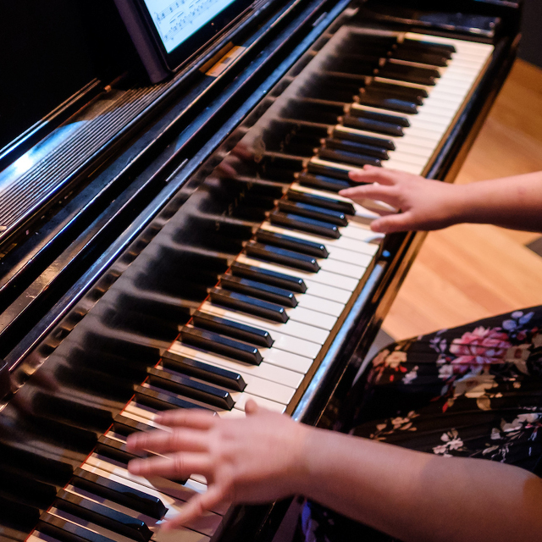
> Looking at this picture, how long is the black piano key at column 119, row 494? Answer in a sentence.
The length of the black piano key at column 119, row 494 is about 0.086 m.
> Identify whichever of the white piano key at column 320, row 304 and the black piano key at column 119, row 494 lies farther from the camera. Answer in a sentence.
Of the white piano key at column 320, row 304 and the black piano key at column 119, row 494, the more remote from the camera is the white piano key.
